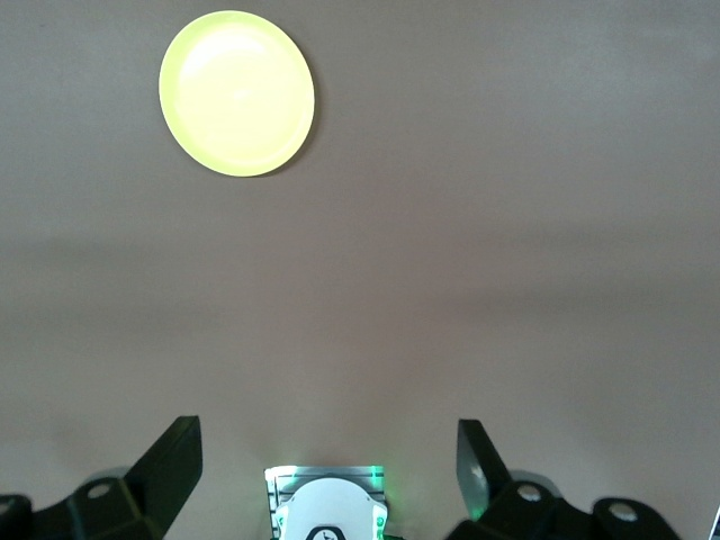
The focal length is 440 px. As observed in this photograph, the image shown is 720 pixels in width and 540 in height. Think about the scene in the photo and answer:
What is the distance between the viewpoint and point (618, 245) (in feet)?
1.923

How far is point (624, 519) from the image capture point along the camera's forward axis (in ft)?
0.308

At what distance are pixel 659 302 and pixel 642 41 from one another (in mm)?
344

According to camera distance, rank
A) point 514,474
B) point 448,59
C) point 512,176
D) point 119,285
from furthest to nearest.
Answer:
1. point 514,474
2. point 119,285
3. point 512,176
4. point 448,59

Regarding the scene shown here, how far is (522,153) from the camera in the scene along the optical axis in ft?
1.799

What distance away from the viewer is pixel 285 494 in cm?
73.4

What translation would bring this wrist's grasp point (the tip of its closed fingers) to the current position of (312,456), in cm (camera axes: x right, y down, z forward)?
(-7.2, 24.1, 54.3)

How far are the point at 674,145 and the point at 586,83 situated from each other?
142 millimetres

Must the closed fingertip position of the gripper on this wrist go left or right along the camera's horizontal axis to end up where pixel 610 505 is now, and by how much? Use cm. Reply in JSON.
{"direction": "right", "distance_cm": 6.8}

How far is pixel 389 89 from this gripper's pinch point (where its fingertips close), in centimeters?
45.9

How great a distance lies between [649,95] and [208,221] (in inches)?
22.72

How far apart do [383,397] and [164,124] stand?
0.487 meters

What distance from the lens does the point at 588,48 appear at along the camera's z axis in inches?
20.02

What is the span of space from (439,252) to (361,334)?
0.163 metres

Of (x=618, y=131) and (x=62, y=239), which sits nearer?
(x=618, y=131)

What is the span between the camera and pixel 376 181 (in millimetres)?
562

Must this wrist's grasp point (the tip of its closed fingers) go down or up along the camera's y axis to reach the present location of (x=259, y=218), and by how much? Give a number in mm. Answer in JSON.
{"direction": "up", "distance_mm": 130}

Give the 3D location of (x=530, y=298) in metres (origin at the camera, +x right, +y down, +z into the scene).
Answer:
(0.236, 0.038, 0.613)

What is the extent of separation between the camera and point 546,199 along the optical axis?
1.860 feet

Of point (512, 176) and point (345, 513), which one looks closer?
point (512, 176)

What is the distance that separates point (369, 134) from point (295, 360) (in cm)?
33.9

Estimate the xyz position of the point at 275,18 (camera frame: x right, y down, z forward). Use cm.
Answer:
(-10.2, -29.3, 50.0)

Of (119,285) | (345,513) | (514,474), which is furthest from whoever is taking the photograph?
(514,474)

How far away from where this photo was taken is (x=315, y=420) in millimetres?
683

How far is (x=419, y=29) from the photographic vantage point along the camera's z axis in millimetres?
503

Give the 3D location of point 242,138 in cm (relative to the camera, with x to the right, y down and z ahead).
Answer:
(-15.0, -16.6, 54.2)

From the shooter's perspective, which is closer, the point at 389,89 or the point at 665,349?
the point at 389,89
